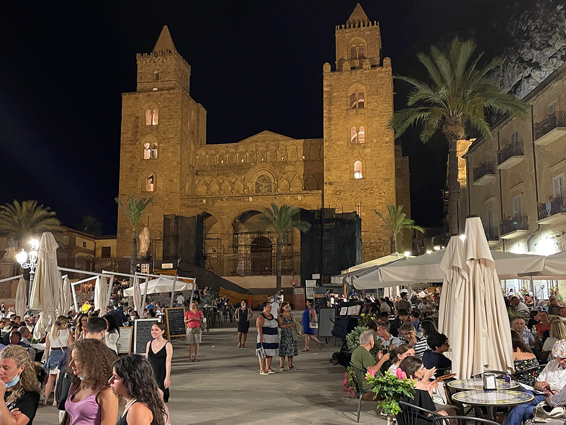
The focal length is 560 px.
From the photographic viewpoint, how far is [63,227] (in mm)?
54626

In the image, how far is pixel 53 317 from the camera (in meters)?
9.75

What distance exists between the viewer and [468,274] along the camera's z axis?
256 inches

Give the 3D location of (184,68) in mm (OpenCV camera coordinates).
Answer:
(-8957, -13071, 51085)

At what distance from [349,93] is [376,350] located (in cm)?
3891

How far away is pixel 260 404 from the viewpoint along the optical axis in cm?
800

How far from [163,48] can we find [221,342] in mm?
37963

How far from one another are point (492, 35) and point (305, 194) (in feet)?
76.5

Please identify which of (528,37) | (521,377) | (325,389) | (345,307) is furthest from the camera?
(528,37)

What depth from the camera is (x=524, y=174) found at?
86.1ft

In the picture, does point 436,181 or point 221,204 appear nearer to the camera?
point 221,204

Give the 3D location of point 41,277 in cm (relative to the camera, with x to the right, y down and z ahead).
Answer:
(-425, 113, 988)

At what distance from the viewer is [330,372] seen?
11.2m

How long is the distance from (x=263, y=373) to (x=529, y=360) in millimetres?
5300

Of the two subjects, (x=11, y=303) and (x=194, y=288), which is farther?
(x=11, y=303)

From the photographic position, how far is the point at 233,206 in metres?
46.4

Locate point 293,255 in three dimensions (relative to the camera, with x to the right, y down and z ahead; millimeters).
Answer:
(854, 3449, 45576)

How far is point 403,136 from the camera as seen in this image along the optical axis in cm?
6780

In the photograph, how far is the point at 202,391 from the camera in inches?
361

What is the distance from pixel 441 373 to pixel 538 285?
69.2ft

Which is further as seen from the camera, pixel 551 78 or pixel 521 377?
pixel 551 78

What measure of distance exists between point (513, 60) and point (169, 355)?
47.1 m

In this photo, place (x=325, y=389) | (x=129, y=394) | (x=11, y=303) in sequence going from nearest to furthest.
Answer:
(x=129, y=394)
(x=325, y=389)
(x=11, y=303)
